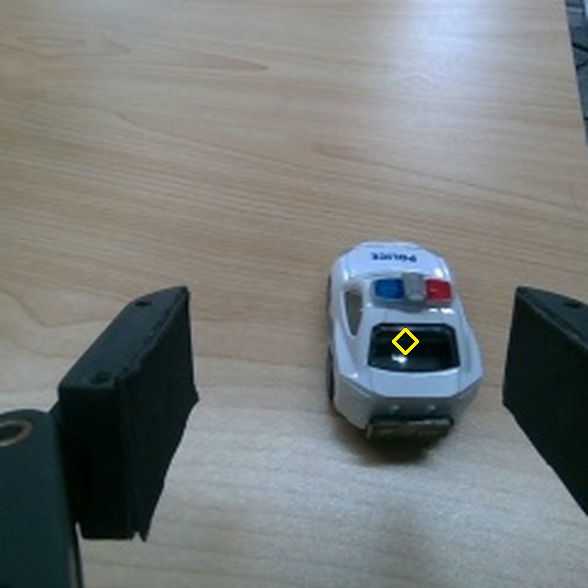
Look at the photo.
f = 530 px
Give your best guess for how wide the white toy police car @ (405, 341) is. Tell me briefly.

0.039 m

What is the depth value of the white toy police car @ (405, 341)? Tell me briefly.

0.141 m or so.

